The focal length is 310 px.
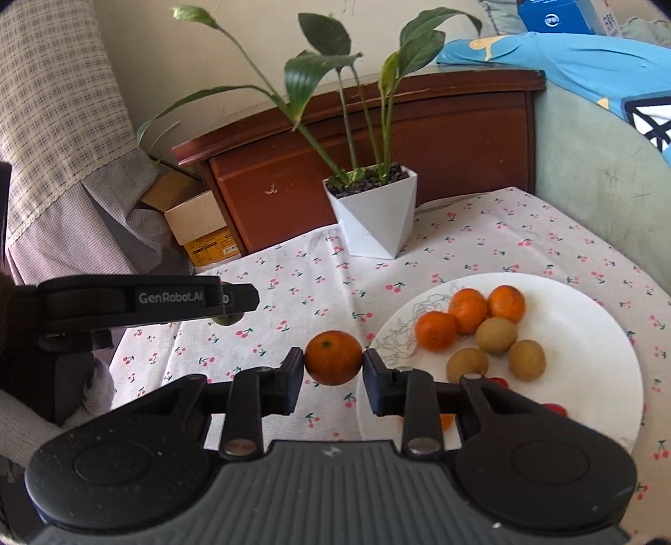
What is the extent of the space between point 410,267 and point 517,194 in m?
0.216

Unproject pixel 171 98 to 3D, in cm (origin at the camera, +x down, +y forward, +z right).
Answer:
(-45.7, 60.6, -39.7)

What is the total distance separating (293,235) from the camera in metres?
0.412

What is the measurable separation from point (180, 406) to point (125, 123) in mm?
646

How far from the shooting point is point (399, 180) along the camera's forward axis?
0.945ft

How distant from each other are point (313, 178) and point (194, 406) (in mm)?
338

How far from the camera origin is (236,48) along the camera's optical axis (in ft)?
1.825

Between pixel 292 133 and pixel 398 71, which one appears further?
pixel 292 133

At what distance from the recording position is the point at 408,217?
318mm

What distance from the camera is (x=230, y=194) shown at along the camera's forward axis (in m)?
0.367

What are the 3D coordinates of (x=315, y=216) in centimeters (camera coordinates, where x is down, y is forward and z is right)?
(-8.4, 39.9, -2.1)

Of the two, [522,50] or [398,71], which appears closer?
[398,71]

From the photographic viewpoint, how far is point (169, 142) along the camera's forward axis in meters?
0.673

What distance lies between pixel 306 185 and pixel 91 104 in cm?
44.1

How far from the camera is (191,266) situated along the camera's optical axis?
1.891 feet

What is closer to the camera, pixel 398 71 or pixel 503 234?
pixel 398 71

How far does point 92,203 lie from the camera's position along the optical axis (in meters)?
0.395

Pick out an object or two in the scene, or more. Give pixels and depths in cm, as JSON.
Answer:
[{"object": "plate", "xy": [586, 335], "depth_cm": 17.2}, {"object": "mandarin", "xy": [333, 363], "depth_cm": 13.4}]
